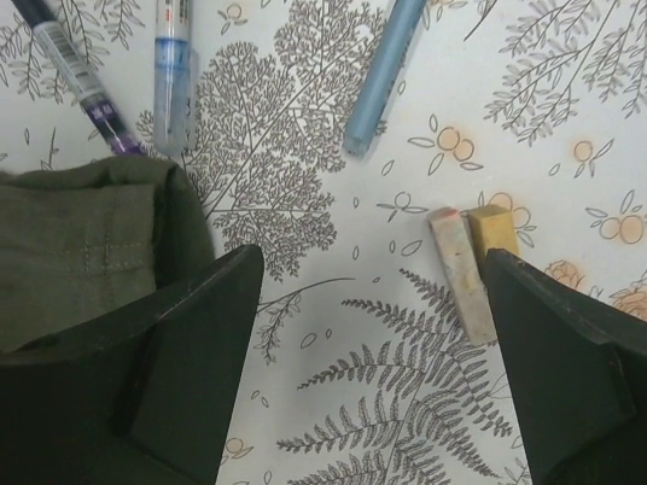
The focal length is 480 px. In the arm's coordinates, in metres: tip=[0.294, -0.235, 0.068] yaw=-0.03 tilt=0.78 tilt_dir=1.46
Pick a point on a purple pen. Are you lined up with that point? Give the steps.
Purple pen: at (28, 1)
Spot straight below the gripper: (364, 231)
Error right in the picture: about -0.123 m
Error up in the picture: about 0.087 m
Picture right, in the arm's axes = (cos(yaw), sin(yaw)) = (cos(-0.03), sin(-0.03)) = (1.000, -0.030)
Picture up, in the arm's axes = (-sin(yaw), cos(yaw)) = (0.030, 1.000)
Move = error right * picture right + error up * picture up = -0.123 * (1.000, -0.030) + 0.087 * (0.030, 1.000) = (-0.120, 0.091) m
New position = tip + move = (0.294, -0.235) + (-0.120, 0.091) = (0.174, -0.144) m
Distance to move = sqrt((-0.120)^2 + 0.091^2) = 0.151 m
Lined up (within 0.02 m)? 0.151 >= 0.02, so no
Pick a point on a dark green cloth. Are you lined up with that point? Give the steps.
Dark green cloth: at (98, 234)
Spot straight below the gripper: (364, 231)
Error right in the picture: about -0.089 m
Error up in the picture: about 0.005 m
Picture right, in the arm's axes = (cos(yaw), sin(yaw)) = (cos(-0.03), sin(-0.03)) = (1.000, -0.030)
Picture up, in the arm's axes = (-sin(yaw), cos(yaw)) = (0.030, 1.000)
Move = error right * picture right + error up * picture up = -0.089 * (1.000, -0.030) + 0.005 * (0.030, 1.000) = (-0.089, 0.008) m
New position = tip + move = (0.294, -0.235) + (-0.089, 0.008) = (0.205, -0.227) m
Distance to move = sqrt((-0.089)^2 + 0.008^2) = 0.089 m
Lined up (within 0.02 m)? 0.089 >= 0.02, so no
